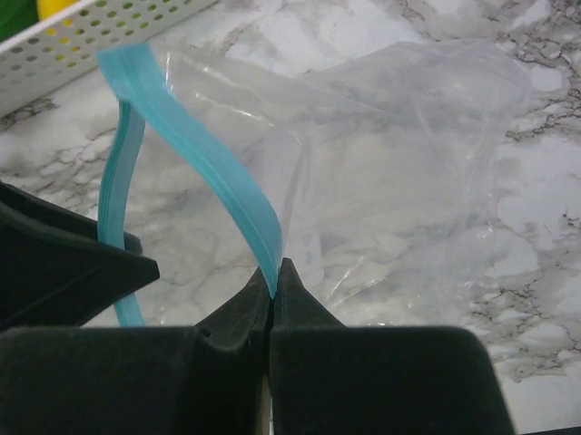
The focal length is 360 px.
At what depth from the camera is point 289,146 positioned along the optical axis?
0.338 meters

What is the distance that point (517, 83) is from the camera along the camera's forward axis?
0.335 m

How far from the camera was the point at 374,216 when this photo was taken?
0.337 meters

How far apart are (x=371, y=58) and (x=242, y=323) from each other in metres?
0.322

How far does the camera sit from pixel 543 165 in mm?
335

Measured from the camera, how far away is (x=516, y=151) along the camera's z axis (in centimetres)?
33.5

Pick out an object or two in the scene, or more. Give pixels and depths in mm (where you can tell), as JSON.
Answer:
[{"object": "zipper", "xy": [209, 154]}, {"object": "zip-top bag", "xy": [399, 163], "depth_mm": 337}]

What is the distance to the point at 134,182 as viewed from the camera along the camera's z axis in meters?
0.340

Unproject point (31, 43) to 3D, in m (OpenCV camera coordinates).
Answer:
(-0.199, -0.134, 0.268)

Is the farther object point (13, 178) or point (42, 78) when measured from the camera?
point (13, 178)

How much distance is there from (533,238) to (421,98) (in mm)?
171

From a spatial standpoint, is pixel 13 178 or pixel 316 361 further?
pixel 13 178

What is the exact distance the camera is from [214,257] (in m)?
0.340

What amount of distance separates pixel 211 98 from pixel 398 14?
0.642ft

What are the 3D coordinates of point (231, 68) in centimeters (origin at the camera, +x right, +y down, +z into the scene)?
(-5.9, -14.4, 33.9)

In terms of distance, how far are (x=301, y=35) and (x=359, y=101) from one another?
3.29 inches

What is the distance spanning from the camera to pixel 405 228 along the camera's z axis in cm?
33.7

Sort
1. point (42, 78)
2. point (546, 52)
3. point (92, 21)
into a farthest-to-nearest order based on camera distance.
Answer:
point (546, 52)
point (42, 78)
point (92, 21)
